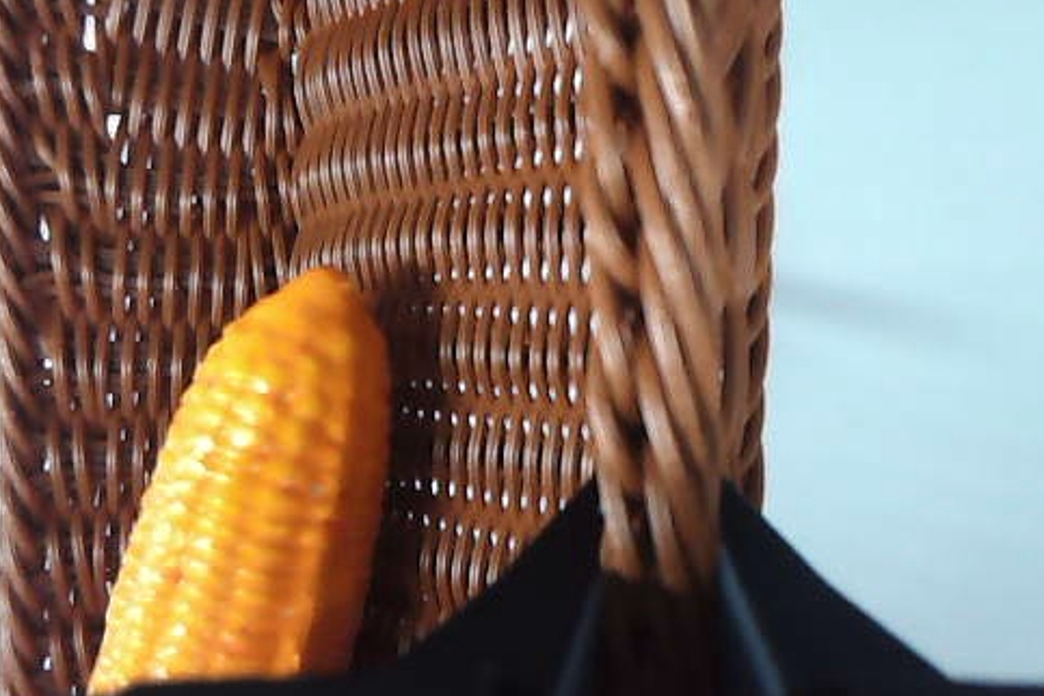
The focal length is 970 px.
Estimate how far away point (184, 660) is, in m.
0.156
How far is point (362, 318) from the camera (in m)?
0.194
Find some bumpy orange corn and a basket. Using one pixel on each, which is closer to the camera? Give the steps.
Bumpy orange corn: at (253, 489), depth ≈ 16.8 cm
Basket: at (470, 156), depth ≈ 19.8 cm
Compare the depths: 16.8 < 19.8
Closer: bumpy orange corn
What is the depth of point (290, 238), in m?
0.237
